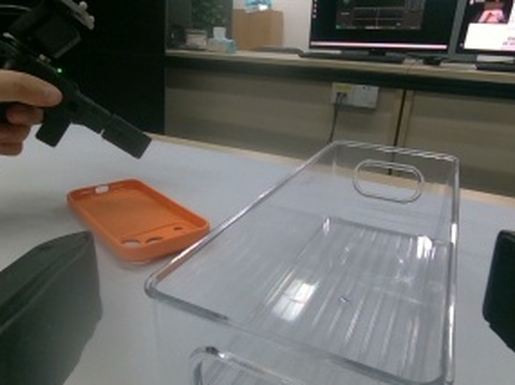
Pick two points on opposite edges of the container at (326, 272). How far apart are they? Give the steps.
True size ≈ 10.9 cm
Edge pixels: (145, 287), (456, 287)
Size in pixels = 456 - 145 = 311 px
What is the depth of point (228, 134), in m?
1.77
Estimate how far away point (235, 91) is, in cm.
167.4
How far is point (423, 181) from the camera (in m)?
0.32
